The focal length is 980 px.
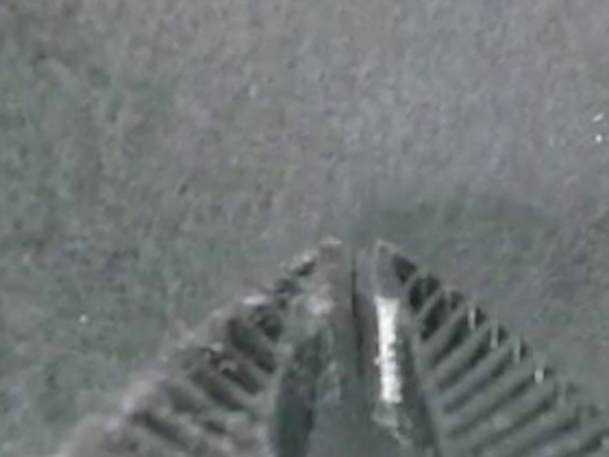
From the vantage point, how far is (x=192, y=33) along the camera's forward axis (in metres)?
0.13

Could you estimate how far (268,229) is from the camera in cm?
13.1

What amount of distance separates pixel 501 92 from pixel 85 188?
56 millimetres

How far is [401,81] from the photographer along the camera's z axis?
132 mm

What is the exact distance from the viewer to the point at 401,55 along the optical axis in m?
0.13

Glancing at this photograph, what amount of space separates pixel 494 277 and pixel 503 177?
0.047 feet

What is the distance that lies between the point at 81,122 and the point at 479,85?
52mm

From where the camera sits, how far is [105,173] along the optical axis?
12.8 centimetres

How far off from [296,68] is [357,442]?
0.05 metres

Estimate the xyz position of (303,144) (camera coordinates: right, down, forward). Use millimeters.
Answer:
(0, -11, 131)

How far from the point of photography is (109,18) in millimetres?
126

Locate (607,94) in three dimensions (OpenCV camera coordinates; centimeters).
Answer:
(4.4, -1.9, 13.6)

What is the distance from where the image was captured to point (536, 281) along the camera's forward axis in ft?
0.45

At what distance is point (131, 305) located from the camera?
13.0 centimetres

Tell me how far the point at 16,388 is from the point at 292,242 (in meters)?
0.04

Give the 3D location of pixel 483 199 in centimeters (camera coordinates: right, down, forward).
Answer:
(2.5, -0.4, 13.5)

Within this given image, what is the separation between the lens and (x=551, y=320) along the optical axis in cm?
13.9
